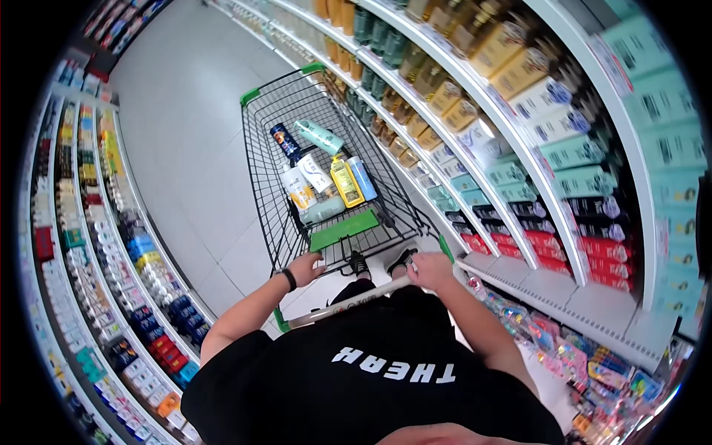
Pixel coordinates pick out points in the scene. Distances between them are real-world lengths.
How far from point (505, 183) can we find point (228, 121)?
1.93 m

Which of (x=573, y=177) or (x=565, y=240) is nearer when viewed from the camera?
(x=573, y=177)

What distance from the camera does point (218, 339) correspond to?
1.061 ft

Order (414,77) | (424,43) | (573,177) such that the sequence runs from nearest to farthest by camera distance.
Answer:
1. (573,177)
2. (424,43)
3. (414,77)

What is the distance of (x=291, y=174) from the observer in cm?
97.6

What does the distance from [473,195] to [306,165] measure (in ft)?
2.56

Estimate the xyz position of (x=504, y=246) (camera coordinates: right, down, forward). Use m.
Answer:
(0.721, 0.098, 1.036)

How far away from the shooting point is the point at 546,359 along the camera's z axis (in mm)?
647

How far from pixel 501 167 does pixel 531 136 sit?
0.776 ft

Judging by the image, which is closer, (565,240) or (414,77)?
(565,240)

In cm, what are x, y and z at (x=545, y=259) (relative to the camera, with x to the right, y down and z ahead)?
(75.2, 13.4, 73.6)

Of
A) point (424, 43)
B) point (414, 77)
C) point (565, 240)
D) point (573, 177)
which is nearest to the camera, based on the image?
point (573, 177)

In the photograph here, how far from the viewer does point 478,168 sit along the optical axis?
0.75 meters

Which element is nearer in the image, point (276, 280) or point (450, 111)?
point (276, 280)

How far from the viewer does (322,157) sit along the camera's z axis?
40.02 inches

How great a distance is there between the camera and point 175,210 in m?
1.47

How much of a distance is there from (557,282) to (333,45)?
141.4 centimetres

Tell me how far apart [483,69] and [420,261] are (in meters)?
0.53

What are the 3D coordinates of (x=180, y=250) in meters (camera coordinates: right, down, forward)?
(-1.625, 0.199, 1.474)

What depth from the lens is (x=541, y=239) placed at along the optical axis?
2.263 ft

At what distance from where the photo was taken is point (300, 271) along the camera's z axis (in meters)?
0.56

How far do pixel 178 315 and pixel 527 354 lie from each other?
222.2 centimetres

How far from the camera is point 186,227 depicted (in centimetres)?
147.2
